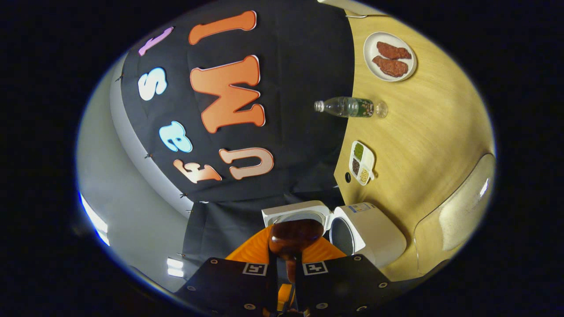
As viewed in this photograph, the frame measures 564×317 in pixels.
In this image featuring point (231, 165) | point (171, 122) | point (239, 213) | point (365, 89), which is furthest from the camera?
point (239, 213)

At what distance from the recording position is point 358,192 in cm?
58.7

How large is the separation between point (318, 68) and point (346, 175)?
628mm

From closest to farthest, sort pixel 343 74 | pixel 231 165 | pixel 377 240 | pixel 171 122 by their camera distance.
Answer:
pixel 377 240 → pixel 343 74 → pixel 171 122 → pixel 231 165

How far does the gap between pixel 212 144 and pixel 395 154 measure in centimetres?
81.2

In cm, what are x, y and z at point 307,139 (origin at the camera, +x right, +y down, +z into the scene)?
(13.5, -13.9, 76.2)

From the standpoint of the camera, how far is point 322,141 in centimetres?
78.6

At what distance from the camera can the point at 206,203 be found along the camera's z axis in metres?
1.244

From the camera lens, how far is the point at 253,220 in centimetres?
109.1

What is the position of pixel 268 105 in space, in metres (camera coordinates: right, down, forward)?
(-0.064, -0.279, 0.580)

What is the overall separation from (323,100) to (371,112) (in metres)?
0.316

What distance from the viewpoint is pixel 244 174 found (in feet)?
3.040

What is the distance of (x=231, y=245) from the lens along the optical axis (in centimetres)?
90.1

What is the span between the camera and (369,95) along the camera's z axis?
0.381 meters

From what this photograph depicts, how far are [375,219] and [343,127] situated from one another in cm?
57.3

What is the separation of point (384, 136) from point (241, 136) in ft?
2.073

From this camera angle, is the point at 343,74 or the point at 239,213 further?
the point at 239,213

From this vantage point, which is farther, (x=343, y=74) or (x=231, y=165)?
(x=231, y=165)

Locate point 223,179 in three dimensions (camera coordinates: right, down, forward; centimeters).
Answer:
(-42.3, 14.7, 94.1)

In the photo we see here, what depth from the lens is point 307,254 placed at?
8.2cm

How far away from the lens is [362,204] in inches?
15.81

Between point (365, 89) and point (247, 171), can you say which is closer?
point (365, 89)

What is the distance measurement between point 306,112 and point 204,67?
52.1 centimetres
